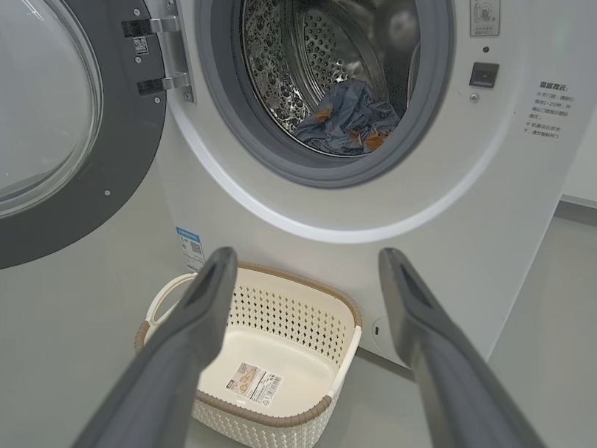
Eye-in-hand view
Guess how far the basket seen at (263, 426) is from the lens. Tell me briefly.
About 0.405 m from the camera.
depth of pixel (150, 69)
Tell me briefly.
Around 0.464 m.
How far would I have to move to get from the steel drum seen at (330, 42) to the clothes seen at (349, 119) in a straight line? Answer in a sentence.
They're about 0.228 m apart.
Distance of the steel drum seen at (330, 42) from camera < 1 m?
Yes.
Which one's nearer, the washing machine door seen at (116, 181) or the clothes seen at (349, 119)? Answer in a sentence.
The washing machine door is nearer the lens.
I'm trying to figure out if the barcode sticker seen at (257, 383) or pixel (77, 77) is closer to the camera. Which? Tell me briefly.
Closer: pixel (77, 77)
Give me the depth of pixel (285, 241). Answer in a sentence.
That's 0.555 m.
Length of the straight line joining pixel (285, 241) and pixel (426, 254)? Tell me briefly.
Straight line: 0.210 m.
